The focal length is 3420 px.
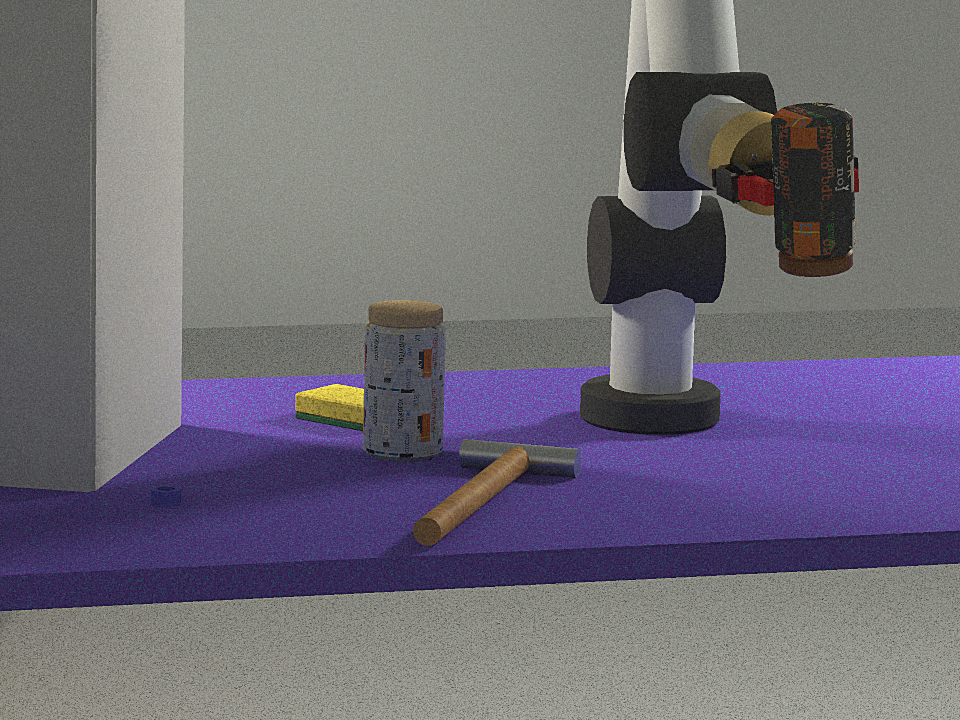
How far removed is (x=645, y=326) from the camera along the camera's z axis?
11.006 ft

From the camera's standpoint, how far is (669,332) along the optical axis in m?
3.358

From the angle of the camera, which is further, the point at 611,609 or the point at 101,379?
the point at 611,609

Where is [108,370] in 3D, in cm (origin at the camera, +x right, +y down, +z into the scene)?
(-33.4, 0.9, 307.8)

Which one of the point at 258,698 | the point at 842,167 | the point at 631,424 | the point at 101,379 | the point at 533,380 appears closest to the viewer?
the point at 842,167

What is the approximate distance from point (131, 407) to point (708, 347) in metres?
4.834

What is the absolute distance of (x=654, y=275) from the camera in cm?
333.3

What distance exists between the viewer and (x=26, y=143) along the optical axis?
9.859 ft

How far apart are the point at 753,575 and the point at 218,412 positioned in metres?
2.624

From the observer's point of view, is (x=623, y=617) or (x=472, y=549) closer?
(x=472, y=549)

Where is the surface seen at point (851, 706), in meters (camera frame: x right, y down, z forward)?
(0.560, 0.522, 5.153)

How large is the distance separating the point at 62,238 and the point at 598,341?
498.3 cm

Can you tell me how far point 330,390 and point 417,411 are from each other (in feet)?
0.726

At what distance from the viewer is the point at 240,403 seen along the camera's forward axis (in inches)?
135.55

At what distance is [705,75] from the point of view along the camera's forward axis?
3.047 metres

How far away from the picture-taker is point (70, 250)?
9.895 ft

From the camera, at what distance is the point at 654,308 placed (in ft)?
10.994
